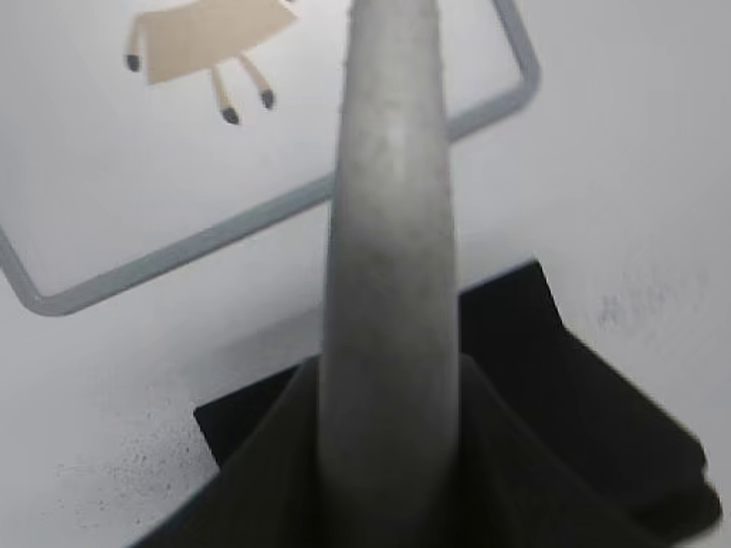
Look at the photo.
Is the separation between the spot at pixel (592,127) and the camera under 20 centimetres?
No

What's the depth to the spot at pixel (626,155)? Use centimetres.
The camera is 27.7 centimetres from the spot at pixel (626,155).

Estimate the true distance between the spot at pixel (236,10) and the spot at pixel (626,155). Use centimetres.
Straight line: 16.1 centimetres.

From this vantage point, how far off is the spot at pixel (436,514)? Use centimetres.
9.2 centimetres or so.

